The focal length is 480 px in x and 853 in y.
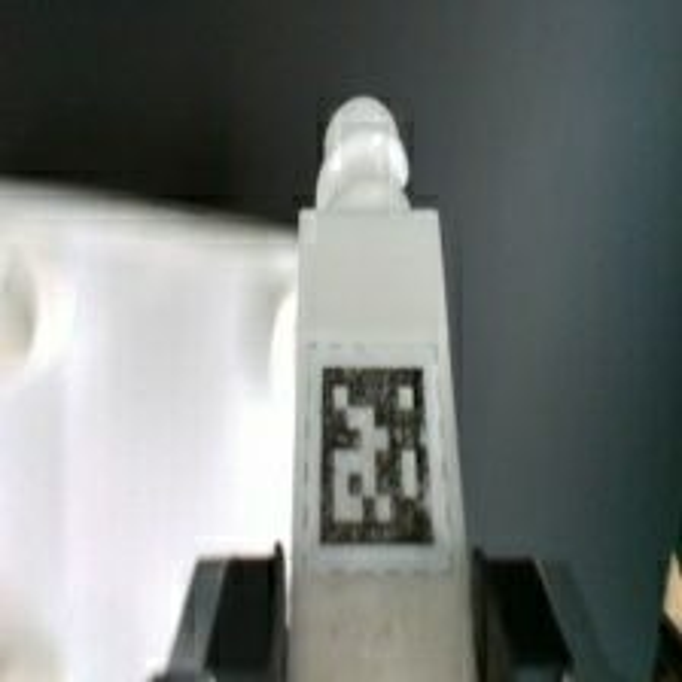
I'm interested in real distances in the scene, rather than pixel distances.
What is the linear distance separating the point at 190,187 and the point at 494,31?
0.138 metres

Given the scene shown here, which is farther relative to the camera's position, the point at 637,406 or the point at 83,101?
the point at 637,406

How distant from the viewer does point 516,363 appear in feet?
0.753

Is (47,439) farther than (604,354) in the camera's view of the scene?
No

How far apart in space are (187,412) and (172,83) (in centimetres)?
7.9

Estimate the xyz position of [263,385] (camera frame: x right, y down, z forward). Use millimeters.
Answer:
(-37, 12, 215)

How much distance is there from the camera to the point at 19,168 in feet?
0.640

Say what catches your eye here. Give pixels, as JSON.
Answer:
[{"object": "leg", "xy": [372, 336]}]

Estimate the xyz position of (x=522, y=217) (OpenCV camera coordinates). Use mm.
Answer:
(81, -31, 223)

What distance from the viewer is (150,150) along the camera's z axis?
0.200 meters

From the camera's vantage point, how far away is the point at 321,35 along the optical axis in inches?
8.05

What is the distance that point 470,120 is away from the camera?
0.215 m

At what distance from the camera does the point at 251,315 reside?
211mm

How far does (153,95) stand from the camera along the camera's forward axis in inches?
7.82

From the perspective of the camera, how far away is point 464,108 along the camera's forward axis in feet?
0.704

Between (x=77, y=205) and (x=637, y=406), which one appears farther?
(x=637, y=406)

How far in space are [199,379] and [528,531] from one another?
16.3cm

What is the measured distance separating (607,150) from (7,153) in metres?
0.260
